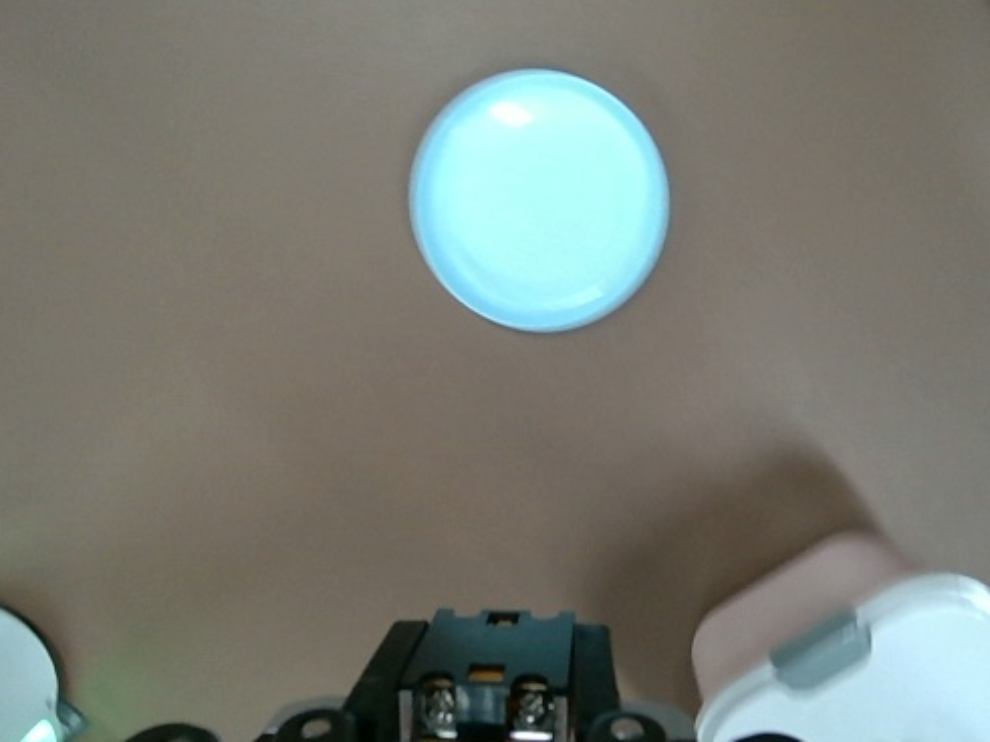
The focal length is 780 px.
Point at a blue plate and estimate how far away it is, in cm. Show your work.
Position in the image: (541, 180)
Endpoints: (446, 107), (631, 293)
Apparent size = sqrt((631 - 446)^2 + (293 - 107)^2) = 262 px
Physical size ≈ 19.2 cm
Depth = focal length * physical size / apparent size = 780 * 19.2 / 262 = 57.2 cm
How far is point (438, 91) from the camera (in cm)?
57.3
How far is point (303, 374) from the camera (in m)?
0.623
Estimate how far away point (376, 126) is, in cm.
57.7
